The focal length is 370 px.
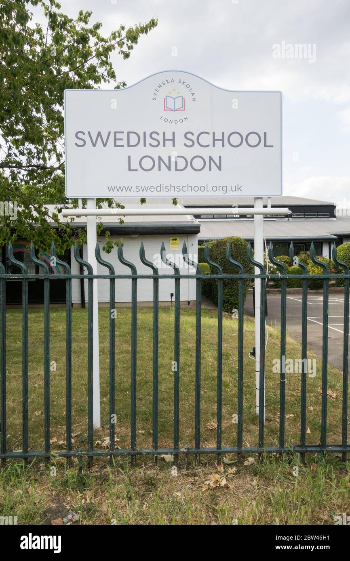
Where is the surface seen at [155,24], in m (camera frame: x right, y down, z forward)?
(-0.40, -5.19, 7.60)

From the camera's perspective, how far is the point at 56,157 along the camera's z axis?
7.18 meters

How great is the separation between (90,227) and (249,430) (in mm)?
2530

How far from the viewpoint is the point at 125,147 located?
137 inches

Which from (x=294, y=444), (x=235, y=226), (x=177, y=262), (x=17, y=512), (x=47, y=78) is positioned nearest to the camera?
(x=17, y=512)

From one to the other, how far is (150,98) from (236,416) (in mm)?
3122

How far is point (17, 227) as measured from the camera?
6367mm

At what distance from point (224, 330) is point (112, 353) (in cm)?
630

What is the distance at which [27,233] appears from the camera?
6.35 m

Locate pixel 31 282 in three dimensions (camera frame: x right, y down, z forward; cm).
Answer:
(-524, 7, 1370)

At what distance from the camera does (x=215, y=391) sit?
4949 millimetres

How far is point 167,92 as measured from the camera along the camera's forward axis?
11.5 ft

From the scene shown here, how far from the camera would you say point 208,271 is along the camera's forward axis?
1413 cm

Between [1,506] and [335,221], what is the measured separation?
30382 millimetres

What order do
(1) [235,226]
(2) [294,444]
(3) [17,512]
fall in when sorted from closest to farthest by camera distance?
(3) [17,512] < (2) [294,444] < (1) [235,226]

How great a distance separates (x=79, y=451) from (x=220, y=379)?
1.21 meters

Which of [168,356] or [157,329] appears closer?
[157,329]

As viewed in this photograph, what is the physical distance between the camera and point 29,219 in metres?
6.54

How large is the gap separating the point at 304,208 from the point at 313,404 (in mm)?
28913

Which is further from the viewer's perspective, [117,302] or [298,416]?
[117,302]

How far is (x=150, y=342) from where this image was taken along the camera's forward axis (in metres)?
7.85

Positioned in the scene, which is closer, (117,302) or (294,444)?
(294,444)

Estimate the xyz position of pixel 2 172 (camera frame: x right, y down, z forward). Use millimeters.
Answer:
(-3029, -1893, 6586)
